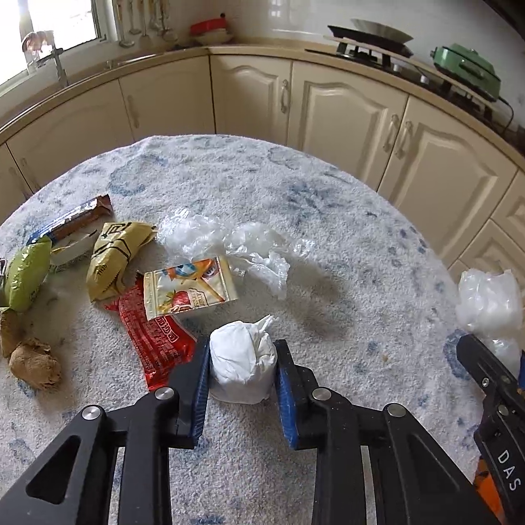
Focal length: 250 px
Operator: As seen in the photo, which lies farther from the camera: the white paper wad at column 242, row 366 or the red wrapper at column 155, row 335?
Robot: My answer is the red wrapper.
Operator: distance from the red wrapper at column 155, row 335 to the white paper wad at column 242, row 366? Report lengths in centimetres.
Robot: About 6.0 centimetres, straight-line.
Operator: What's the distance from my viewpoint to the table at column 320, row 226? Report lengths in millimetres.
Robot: I'd say 187 millimetres.
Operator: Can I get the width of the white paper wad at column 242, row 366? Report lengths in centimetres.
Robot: Around 2.7 centimetres across.
